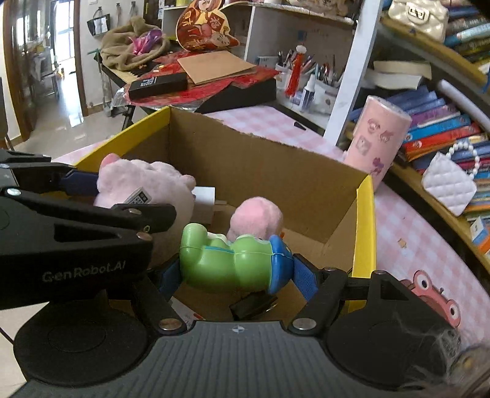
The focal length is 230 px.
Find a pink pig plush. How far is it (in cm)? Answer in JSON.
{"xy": [257, 217], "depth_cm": 18.4}
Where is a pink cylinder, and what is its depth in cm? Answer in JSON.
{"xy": [382, 127], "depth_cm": 29.0}
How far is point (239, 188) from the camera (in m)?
0.26
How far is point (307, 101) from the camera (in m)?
0.58
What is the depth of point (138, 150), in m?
0.22
